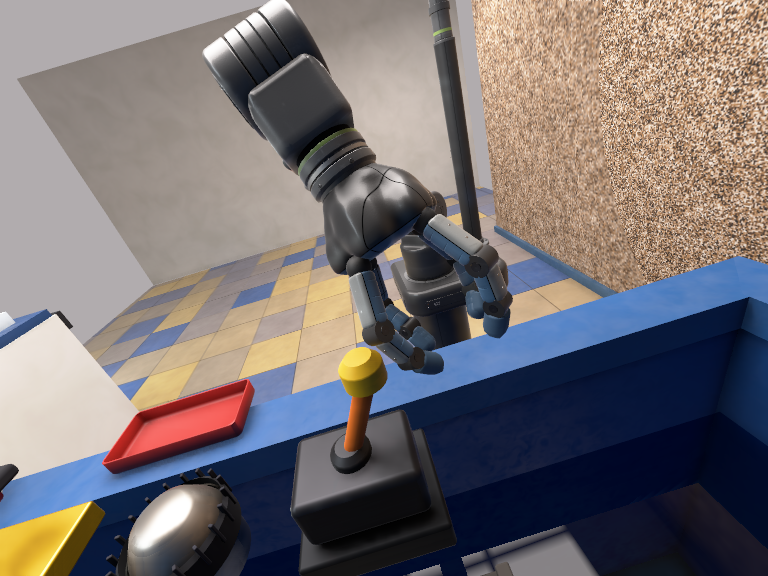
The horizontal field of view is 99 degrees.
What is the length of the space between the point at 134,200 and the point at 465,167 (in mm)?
5137

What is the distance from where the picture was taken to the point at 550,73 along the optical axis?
6.146 ft

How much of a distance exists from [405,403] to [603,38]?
188.5 cm

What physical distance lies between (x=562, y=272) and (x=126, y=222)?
5.395m

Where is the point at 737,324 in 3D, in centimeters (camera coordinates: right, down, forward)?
(56.6, 5.8, 52.4)

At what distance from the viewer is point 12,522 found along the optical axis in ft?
1.631

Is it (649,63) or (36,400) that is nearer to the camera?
(649,63)

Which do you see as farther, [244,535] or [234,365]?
[234,365]

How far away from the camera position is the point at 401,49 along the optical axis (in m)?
4.146

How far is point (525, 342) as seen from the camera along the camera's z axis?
544mm

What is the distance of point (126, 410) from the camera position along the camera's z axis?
180.9 centimetres

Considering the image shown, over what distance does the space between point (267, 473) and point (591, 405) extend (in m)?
0.559

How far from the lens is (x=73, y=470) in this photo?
56.2 centimetres

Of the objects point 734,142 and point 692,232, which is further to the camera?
point 692,232

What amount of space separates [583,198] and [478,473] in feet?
6.090

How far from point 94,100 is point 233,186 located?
173.9 cm

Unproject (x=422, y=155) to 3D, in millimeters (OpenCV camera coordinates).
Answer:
(555, -1909, 4718)

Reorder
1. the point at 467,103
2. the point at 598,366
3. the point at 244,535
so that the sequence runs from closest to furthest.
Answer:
1. the point at 244,535
2. the point at 598,366
3. the point at 467,103

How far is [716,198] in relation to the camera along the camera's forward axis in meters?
1.214

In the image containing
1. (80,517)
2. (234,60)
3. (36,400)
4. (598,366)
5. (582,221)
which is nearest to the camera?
(234,60)

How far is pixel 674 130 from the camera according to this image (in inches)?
50.76

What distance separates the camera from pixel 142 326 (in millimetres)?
3574

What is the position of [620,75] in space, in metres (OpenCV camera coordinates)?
(1.045, -0.939, 1.447)
